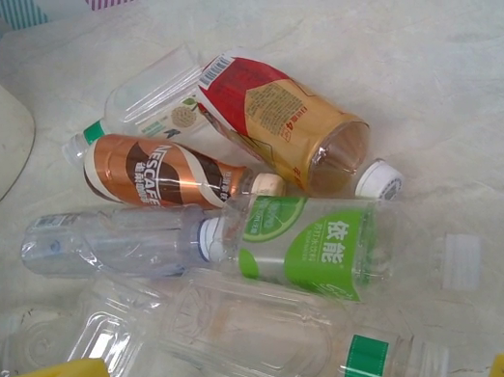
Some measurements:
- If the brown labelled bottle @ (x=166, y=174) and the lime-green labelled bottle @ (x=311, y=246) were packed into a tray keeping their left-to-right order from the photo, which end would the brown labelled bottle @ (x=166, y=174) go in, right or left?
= left
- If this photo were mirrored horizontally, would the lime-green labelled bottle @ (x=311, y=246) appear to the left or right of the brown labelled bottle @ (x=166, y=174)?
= left
